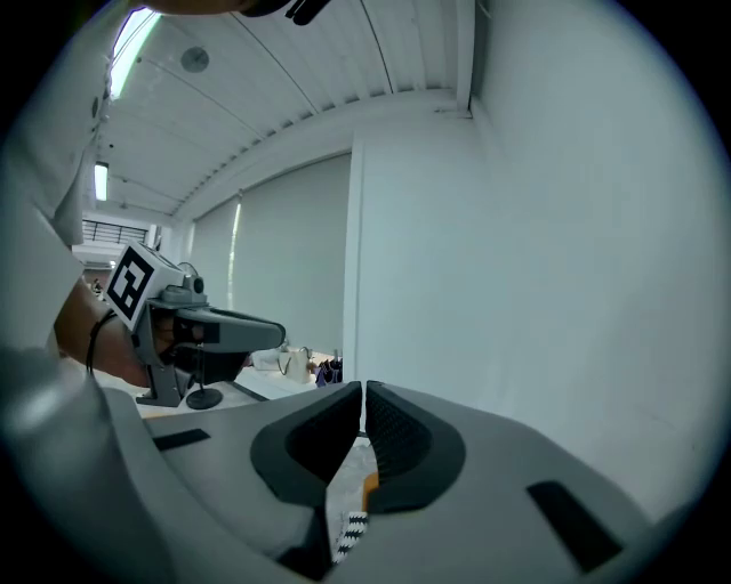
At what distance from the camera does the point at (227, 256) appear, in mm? roughly 1907 mm
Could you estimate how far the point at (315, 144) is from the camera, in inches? roughly 53.8 in
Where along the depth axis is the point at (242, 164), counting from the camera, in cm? roughly 154.8 cm
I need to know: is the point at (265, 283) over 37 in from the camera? yes
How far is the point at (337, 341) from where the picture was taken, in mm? roughly 1406 mm
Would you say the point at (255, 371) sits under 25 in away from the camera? no
